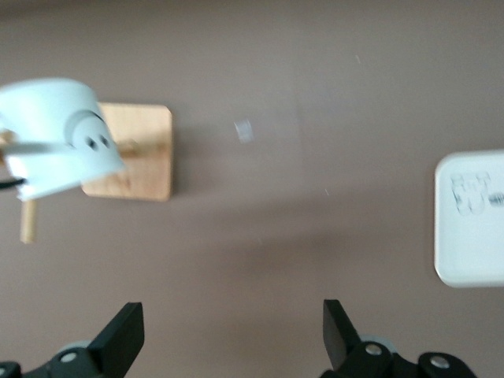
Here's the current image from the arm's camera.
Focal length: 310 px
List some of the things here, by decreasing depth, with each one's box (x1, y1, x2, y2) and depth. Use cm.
1. white rectangular tray: [435, 150, 504, 287], 50.1 cm
2. light blue cup: [0, 78, 124, 201], 27.5 cm

